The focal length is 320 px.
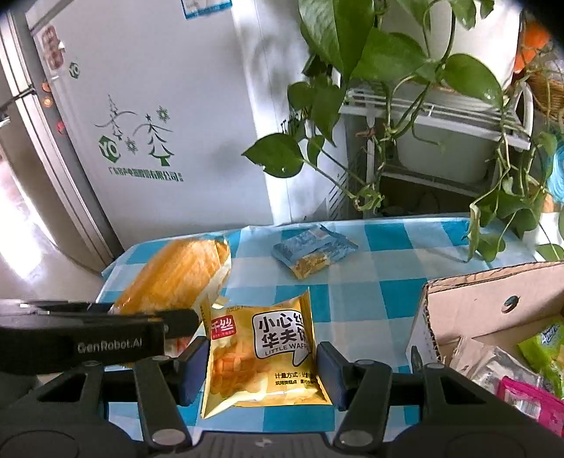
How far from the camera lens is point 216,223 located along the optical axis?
50.3 centimetres

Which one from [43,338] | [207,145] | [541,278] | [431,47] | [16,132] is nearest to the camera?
[43,338]

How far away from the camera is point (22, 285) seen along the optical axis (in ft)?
2.929

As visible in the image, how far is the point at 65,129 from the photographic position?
61.0cm

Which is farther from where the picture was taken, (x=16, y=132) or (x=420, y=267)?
(x=16, y=132)

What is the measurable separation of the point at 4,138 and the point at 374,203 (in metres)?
1.063

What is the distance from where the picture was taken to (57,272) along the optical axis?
0.909 metres

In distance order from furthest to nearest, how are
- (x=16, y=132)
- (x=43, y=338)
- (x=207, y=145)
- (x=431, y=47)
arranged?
(x=16, y=132), (x=207, y=145), (x=431, y=47), (x=43, y=338)

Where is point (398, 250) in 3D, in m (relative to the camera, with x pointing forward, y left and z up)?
(0.381, -0.143, -0.024)

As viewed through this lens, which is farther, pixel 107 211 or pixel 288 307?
pixel 107 211

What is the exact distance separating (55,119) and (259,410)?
743 mm

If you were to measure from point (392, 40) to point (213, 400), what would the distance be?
28.0 cm

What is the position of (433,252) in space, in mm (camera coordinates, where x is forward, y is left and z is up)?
(369, -187, -26)

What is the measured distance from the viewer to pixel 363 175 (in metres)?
0.643

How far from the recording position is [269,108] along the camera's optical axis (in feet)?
1.203

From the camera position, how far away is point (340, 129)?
0.576m

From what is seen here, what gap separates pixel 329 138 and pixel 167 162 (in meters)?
0.269

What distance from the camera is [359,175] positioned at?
649 mm

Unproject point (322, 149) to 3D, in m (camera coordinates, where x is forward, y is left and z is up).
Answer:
(0.520, -0.067, 0.132)

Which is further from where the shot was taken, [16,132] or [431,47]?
[16,132]

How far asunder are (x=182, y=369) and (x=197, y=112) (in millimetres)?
358

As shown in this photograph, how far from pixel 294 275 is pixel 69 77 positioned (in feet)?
1.777

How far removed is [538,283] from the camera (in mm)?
215
